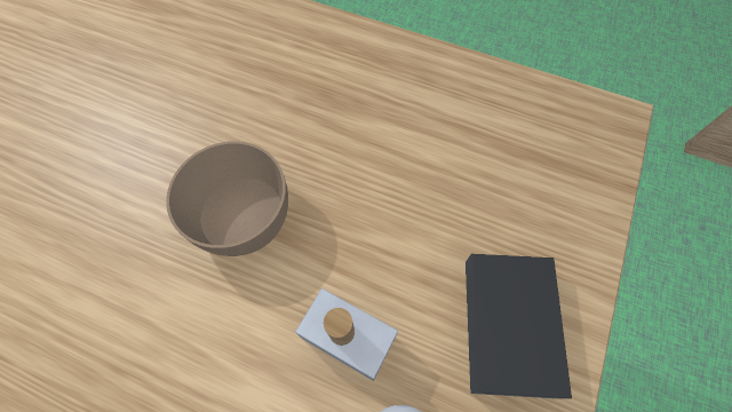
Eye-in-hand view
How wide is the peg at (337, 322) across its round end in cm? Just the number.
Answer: 2.0
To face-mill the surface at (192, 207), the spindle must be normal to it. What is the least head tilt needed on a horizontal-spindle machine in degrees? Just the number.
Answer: 18
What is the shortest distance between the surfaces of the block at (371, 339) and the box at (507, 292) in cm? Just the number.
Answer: 6.3
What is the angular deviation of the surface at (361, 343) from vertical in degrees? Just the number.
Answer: 90
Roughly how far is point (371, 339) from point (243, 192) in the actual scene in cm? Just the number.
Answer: 19.6
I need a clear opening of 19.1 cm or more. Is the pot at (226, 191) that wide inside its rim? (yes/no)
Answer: No
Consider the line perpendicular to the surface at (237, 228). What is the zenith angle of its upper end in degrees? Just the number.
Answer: 0
